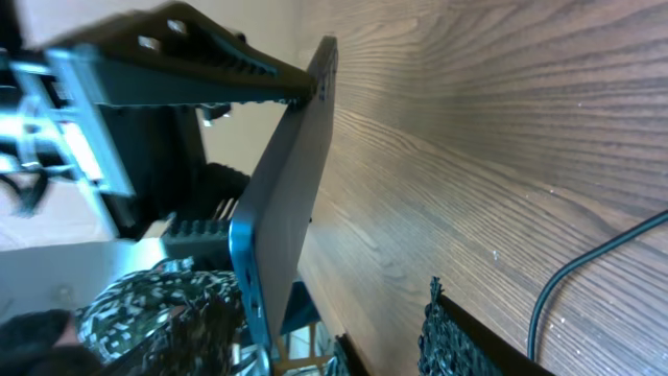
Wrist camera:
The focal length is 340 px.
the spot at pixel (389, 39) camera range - 420 mm
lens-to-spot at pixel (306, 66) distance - 729 mm
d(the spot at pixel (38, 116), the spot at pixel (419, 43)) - 338 mm
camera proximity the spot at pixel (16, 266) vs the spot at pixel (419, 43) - the spot at pixel (419, 43)
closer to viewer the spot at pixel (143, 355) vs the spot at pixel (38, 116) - the spot at pixel (143, 355)
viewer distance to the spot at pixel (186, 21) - 142 mm
